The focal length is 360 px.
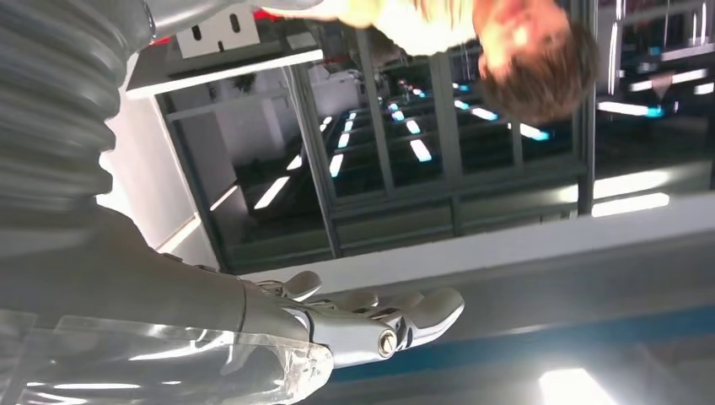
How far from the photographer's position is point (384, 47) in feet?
10.64

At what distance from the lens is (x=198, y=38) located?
0.84 m
